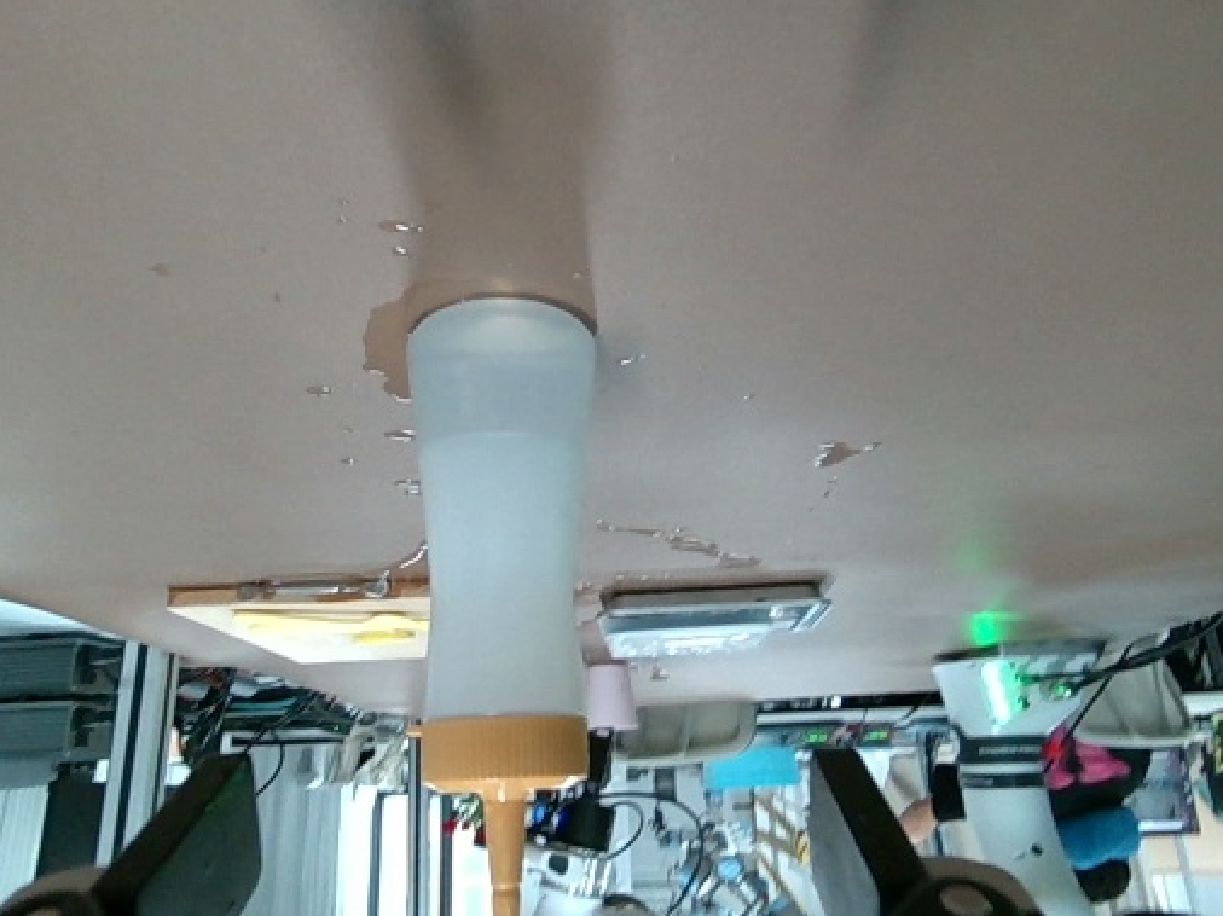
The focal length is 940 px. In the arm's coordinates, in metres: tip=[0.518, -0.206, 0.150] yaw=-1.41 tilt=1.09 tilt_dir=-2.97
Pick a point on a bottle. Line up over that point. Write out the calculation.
Bottle: pixel (503, 535)
Going straight down, the gripper lands at: (536, 53)
Offset right in the picture ≈ -0.018 m
Offset up in the picture ≈ -0.123 m
Picture right, in the arm's axes = (cos(yaw), sin(yaw)) = (cos(-1.41), sin(-1.41)) = (0.160, -0.987)
Picture up, in the arm's axes = (-sin(yaw), cos(yaw)) = (0.987, 0.160)
Move = offset right × picture right + offset up × picture up = -0.018 × (0.160, -0.987) + (-0.123) × (0.987, 0.160) = (-0.124, -0.002) m
New position = tip + move = (0.518, -0.206) + (-0.124, -0.002) = (0.394, -0.208) m
Length of the move = √((-0.124)² + (-0.002)²) = 0.124 m
Lined up before moving (within 0.02 m)? 0.124 ≥ 0.02, so no
